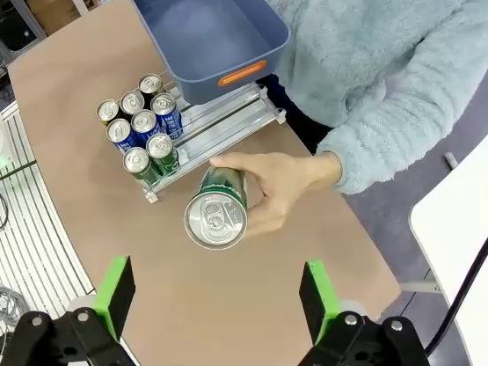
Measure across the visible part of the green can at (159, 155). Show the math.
Real span ≈ 4.7 cm
Edge pixels: (152, 159), (174, 148)
Apparent span = √((174 − 152)² + (159 − 148)²) = 25 px
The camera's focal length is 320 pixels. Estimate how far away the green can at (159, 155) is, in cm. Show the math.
Depth = focal length × real span / apparent span = 320 × 4.7 / 25 = 60.2 cm
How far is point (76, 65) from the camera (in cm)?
83.8
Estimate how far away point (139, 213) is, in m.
0.71
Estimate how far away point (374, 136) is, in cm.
38.5
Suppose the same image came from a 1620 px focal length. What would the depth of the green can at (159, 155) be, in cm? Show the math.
Depth = focal length × real span / apparent span = 1620 × 4.7 / 25 = 304.6 cm
